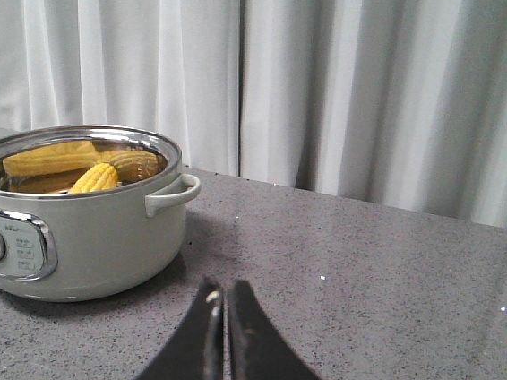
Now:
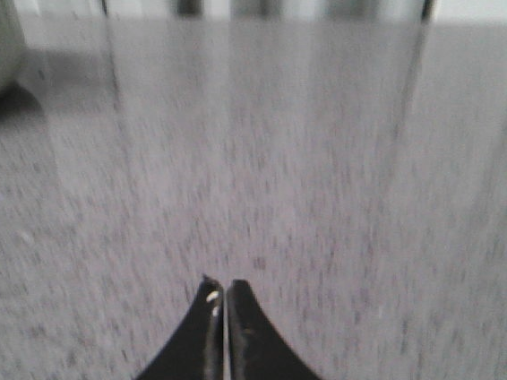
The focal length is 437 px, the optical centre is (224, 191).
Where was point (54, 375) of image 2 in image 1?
out of view
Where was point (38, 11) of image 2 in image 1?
[190, 169]
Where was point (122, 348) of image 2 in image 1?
out of view
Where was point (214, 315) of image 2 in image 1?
on the gripper
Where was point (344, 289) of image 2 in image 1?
out of view
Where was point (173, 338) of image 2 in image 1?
on the gripper
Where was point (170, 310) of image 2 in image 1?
out of view
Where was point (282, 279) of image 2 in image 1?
out of view
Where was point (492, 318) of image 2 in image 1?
out of view
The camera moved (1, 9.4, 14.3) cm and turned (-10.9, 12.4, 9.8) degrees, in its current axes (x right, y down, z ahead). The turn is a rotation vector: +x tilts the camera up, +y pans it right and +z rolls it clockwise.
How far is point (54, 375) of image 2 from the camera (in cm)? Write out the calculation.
Match in image 1: out of view, so can't triangulate
Estimated depth ≈ 16.2 cm
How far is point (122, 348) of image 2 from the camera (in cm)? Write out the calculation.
Match in image 1: out of view, so can't triangulate
Estimated depth ≈ 17.0 cm
